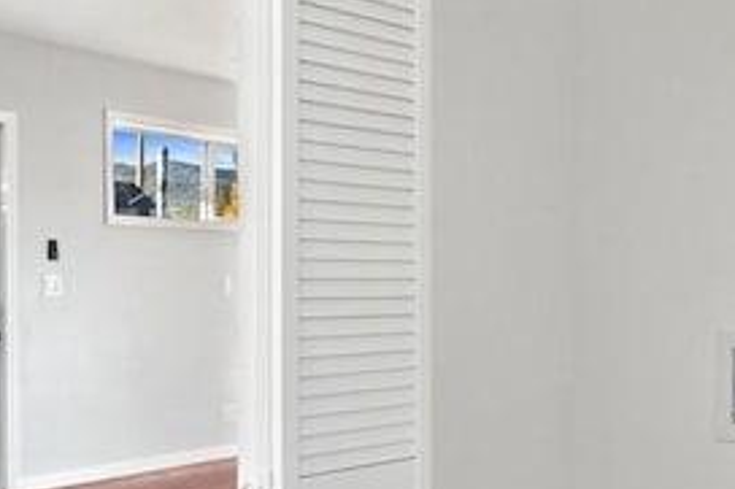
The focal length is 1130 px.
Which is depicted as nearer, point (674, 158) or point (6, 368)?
point (674, 158)

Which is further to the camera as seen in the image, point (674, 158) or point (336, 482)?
point (674, 158)

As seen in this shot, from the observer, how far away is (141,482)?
22.4ft

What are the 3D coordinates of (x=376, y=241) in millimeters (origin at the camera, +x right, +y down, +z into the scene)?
(21, -5, 2103)

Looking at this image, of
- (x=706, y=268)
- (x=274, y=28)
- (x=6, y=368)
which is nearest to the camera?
(x=274, y=28)

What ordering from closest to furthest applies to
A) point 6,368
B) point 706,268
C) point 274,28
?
point 274,28, point 706,268, point 6,368

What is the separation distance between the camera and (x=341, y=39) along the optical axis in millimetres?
2040

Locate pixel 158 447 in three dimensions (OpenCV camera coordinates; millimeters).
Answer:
(-1285, 1265, 7247)

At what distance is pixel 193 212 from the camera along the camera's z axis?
24.6 ft

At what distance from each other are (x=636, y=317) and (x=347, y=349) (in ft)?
3.24

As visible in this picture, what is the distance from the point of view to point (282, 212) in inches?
75.6

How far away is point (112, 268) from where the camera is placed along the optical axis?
697cm

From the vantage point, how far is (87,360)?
269 inches

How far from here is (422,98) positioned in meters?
2.20

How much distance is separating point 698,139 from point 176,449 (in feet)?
17.6

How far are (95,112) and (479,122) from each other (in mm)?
4737

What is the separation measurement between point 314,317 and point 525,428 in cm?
88

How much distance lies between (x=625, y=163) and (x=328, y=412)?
3.78ft

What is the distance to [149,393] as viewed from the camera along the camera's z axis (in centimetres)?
718

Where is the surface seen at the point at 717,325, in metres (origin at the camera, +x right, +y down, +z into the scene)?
(0.83, 0.19, 2.60)

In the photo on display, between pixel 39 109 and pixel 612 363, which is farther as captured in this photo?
pixel 39 109

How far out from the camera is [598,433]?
279cm

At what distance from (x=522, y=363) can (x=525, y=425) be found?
0.49 ft
